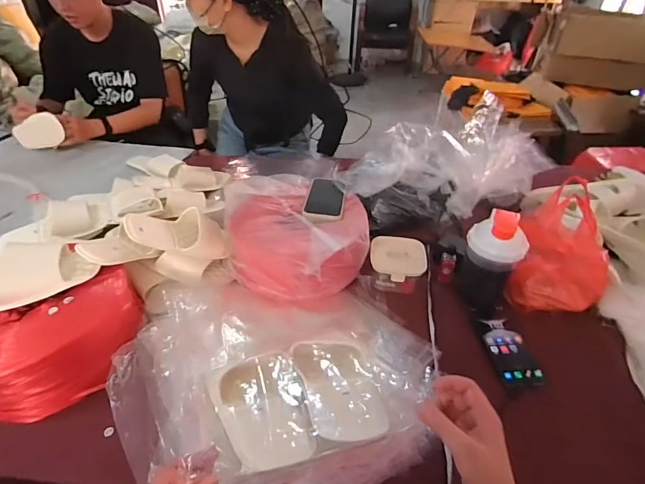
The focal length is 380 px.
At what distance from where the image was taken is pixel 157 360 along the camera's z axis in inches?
22.46

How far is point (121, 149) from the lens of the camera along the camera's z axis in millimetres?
1365

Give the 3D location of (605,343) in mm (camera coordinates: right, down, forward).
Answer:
(522, 188, 725)

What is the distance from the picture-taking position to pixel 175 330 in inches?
25.00

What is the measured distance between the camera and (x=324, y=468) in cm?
47.7

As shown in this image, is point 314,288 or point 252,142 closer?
point 314,288

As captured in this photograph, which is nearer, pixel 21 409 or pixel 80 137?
pixel 21 409

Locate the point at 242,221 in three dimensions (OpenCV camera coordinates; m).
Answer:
(-0.167, -0.043, 0.774)

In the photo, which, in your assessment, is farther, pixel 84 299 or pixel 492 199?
pixel 492 199

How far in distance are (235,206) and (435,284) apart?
18.22 inches

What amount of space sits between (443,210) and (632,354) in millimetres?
464

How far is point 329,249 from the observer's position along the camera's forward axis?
2.248 ft

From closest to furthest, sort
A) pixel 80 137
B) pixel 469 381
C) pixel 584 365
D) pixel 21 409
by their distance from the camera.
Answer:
pixel 469 381 → pixel 21 409 → pixel 584 365 → pixel 80 137

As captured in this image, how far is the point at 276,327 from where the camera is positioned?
26.86 inches

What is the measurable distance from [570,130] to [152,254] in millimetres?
2453

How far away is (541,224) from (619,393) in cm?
31.6

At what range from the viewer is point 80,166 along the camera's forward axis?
1214 mm

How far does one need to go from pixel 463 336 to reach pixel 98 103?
1.79 metres

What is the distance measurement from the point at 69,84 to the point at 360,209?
1.59 meters

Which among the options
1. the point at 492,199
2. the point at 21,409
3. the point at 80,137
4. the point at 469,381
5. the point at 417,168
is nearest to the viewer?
the point at 469,381

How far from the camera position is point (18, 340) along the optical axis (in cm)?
54.8

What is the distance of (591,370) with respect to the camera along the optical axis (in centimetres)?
67.9

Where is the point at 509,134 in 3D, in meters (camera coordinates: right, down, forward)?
(0.494, -0.286, 1.030)
